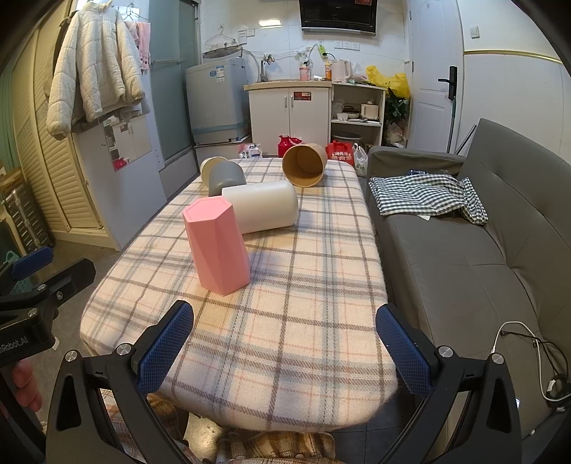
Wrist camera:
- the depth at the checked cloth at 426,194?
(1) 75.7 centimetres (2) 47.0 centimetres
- (1) 75.7 centimetres
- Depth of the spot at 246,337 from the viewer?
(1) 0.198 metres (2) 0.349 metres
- (1) 0.198 metres
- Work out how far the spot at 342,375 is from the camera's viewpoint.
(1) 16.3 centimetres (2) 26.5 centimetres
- (1) 16.3 centimetres
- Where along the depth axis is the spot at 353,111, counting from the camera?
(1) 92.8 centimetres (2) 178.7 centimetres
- (2) 178.7 centimetres
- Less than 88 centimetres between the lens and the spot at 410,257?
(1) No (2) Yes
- (2) Yes
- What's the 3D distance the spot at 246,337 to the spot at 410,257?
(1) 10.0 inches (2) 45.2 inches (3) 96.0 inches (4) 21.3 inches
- (4) 21.3 inches
